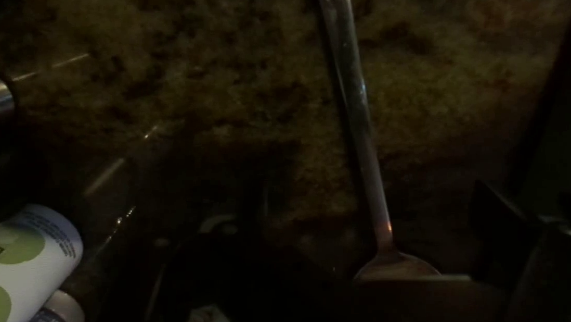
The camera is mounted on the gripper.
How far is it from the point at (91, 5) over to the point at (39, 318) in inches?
7.1
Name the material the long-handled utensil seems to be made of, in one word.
Metal
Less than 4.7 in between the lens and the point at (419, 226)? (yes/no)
No.
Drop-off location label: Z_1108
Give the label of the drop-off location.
Z_1108
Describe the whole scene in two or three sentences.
A dimly lit, mottled brown surface fills most of the view, with a long metal spoon lying on it right of centre, its bowl partly hidden at the bottom. A white cylindrical object with green circles is at the lower left, near some shiny, clear-looking edges. Dark shapes cover much of the bottom and right side.
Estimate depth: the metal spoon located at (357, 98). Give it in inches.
7.2
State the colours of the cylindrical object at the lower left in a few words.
White with green circles
